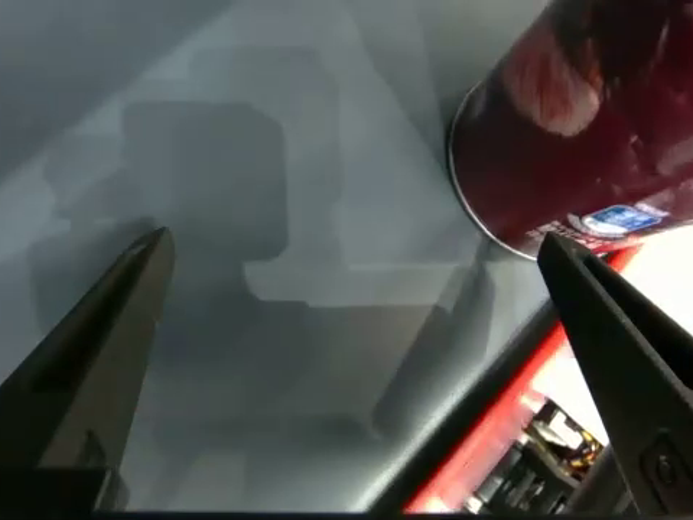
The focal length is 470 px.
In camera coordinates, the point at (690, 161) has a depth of 9.0 centimeters.
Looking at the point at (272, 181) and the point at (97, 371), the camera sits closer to the point at (97, 371).
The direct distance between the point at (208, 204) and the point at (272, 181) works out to 2.0 centimeters.
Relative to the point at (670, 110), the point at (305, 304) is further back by 5.2 centimeters.
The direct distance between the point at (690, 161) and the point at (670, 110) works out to 1.2 centimeters.
